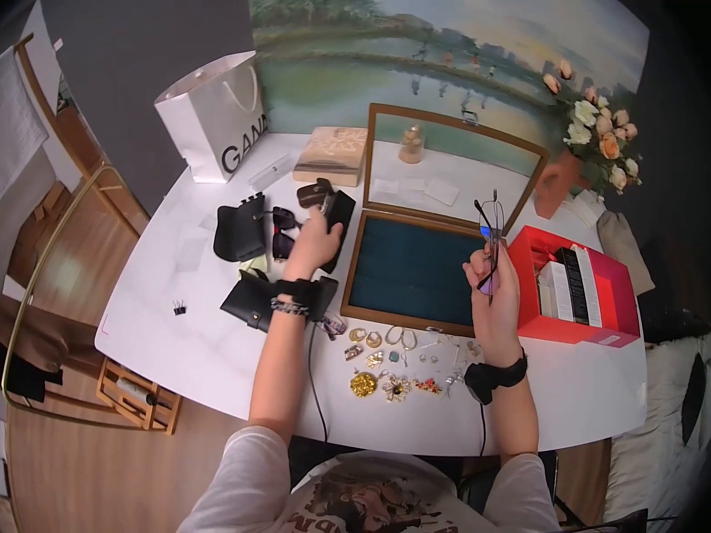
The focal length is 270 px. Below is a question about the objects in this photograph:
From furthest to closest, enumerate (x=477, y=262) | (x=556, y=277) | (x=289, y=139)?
(x=289, y=139)
(x=556, y=277)
(x=477, y=262)

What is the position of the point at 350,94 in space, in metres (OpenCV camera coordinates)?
(-0.006, -0.516, 0.702)

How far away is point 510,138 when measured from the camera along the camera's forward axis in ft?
1.31

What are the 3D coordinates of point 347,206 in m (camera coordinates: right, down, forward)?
(-0.014, -0.117, 0.526)

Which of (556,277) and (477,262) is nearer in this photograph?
(477,262)

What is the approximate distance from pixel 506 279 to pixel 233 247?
1.723ft

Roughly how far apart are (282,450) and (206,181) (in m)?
0.73

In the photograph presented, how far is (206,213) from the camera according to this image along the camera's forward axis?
2.084 feet

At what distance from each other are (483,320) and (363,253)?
292 millimetres

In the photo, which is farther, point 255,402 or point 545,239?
point 545,239

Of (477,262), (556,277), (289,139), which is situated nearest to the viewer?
(477,262)

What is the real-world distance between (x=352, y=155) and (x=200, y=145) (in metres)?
0.42

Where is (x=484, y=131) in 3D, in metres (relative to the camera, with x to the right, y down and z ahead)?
(0.233, -0.241, 0.406)

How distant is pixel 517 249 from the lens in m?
0.54

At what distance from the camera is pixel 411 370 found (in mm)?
462

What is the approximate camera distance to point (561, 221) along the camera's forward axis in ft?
2.18

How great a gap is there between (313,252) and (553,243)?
0.56 m

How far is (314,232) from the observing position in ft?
1.35

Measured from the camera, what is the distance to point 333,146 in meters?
0.73

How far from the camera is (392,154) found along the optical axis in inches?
31.44

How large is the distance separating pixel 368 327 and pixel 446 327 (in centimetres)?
15.0

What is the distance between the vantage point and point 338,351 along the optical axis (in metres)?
0.47
